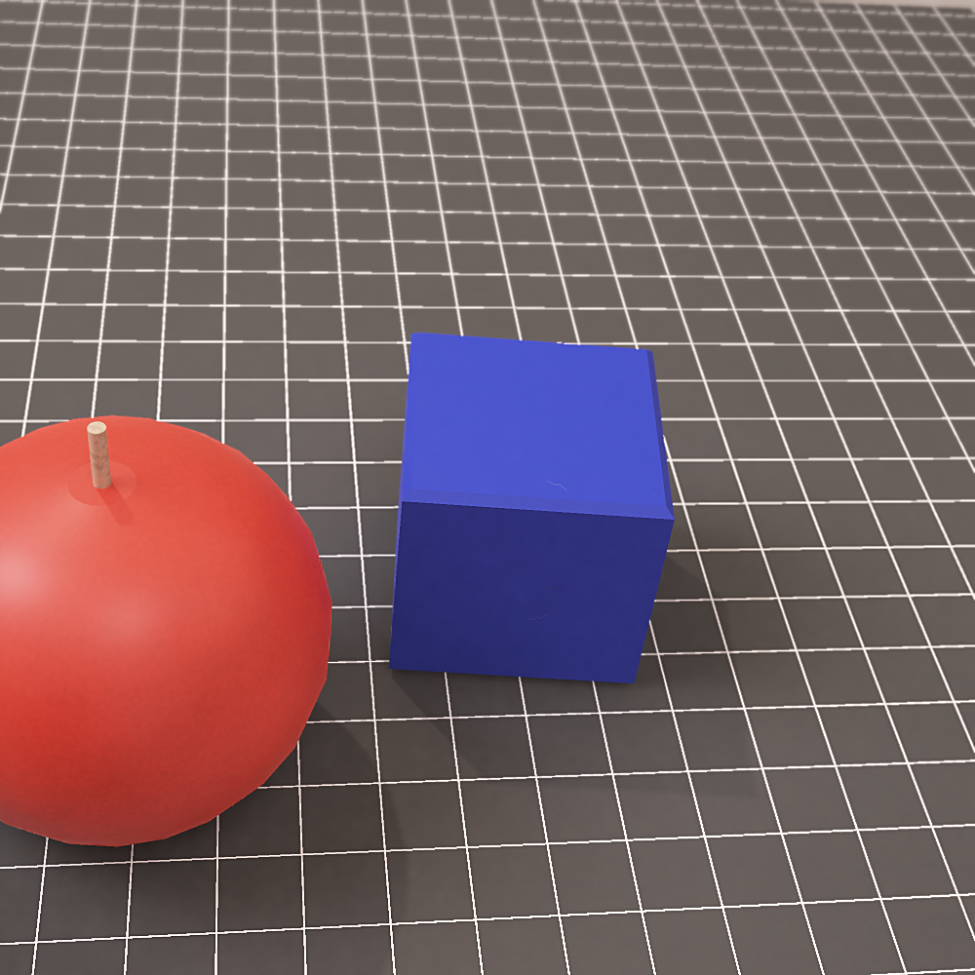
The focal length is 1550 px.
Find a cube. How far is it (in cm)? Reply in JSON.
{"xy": [528, 509], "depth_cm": 24.6}
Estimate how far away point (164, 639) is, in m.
0.207
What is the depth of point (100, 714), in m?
0.205
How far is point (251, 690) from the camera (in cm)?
21.5
